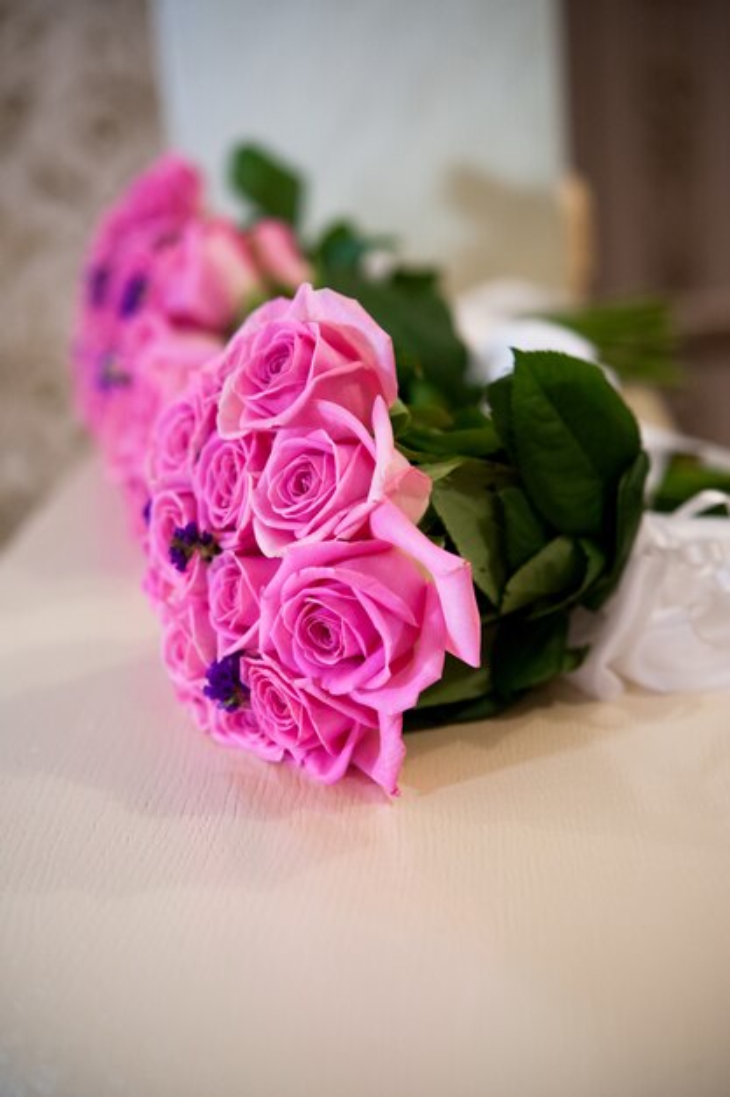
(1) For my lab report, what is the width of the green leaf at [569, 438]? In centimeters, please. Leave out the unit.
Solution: 4.5
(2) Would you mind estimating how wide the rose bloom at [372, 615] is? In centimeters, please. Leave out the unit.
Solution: 7.1
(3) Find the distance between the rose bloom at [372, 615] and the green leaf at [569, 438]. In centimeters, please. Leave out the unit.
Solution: 12.2
